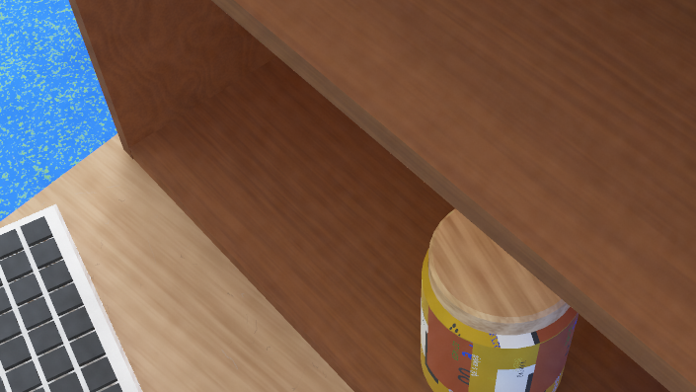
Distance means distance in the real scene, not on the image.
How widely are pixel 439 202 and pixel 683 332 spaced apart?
0.338 meters

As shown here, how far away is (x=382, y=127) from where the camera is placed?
13.10 inches

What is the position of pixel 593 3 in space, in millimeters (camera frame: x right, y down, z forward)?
(90, -71, 362)

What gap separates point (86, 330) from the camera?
564mm

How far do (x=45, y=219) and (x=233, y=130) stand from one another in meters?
0.134

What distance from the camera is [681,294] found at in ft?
0.937

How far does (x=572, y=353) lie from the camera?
0.544 m

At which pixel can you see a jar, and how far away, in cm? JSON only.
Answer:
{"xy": [489, 327], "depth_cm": 44.5}

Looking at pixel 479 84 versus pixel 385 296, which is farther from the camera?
pixel 385 296

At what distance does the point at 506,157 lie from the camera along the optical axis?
32.0cm

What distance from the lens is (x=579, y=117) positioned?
329 mm

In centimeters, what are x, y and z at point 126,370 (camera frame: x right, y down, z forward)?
(-12.4, 9.8, 55.0)

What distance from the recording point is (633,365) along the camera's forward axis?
538 mm

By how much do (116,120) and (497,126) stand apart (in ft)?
1.208

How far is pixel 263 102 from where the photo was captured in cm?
67.2

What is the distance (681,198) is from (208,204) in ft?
1.210
